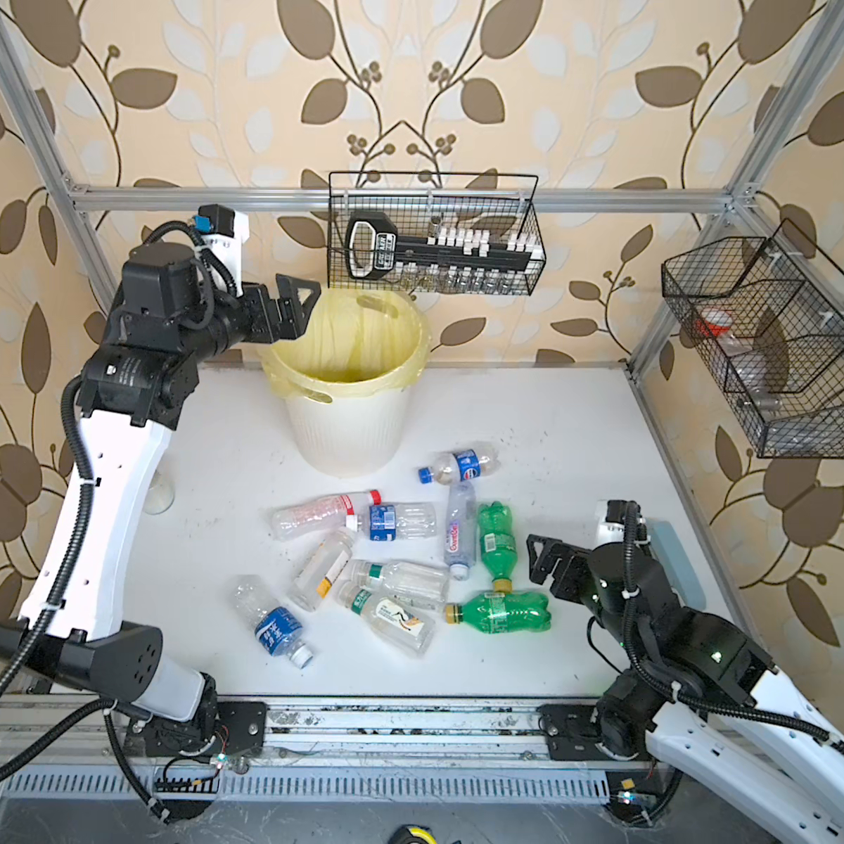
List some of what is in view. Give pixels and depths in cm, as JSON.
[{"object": "red cap item in basket", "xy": [715, 321], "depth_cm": 81.7}, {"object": "white ribbed trash bin", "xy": [363, 435], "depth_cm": 92.4}, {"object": "clear bottle green neck band", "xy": [419, 586], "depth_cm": 87.7}, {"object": "black white tool in basket", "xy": [376, 250], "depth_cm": 85.3}]
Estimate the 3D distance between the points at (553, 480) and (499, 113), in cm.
66.4
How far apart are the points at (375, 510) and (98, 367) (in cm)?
57.4
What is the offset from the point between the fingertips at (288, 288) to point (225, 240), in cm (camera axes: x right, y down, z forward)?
-5.4, -2.6, -10.0
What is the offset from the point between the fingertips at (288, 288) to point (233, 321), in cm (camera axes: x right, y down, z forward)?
-4.4, 6.0, -10.2
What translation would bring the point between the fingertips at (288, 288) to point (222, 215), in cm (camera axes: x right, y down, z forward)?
-5.2, -4.6, -11.7
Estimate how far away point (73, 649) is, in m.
0.39
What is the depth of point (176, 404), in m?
0.46
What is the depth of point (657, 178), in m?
0.91
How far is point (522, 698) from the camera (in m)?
0.78
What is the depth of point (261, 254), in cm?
103.2
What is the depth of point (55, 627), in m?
0.40
